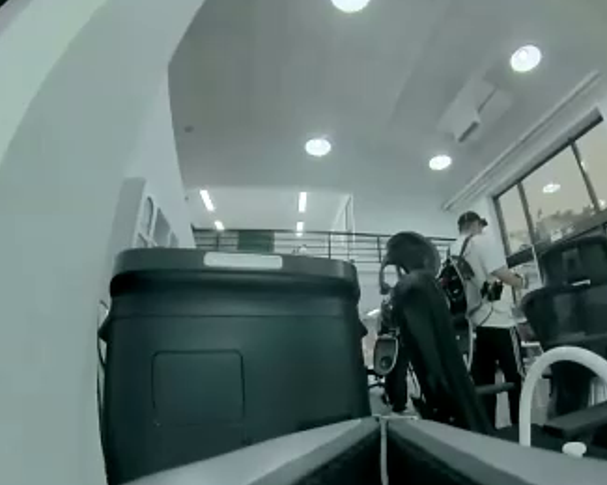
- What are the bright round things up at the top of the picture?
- Ceiling lights
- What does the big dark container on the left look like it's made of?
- Plastic, by the look of it
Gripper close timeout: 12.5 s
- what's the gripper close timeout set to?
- 12.5 s
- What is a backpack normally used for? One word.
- Carrying
- Depth reading at the spot at x=381, y=47? [feet] Roughly is fine. Say it as you would aloud.
- Thirteen feet.
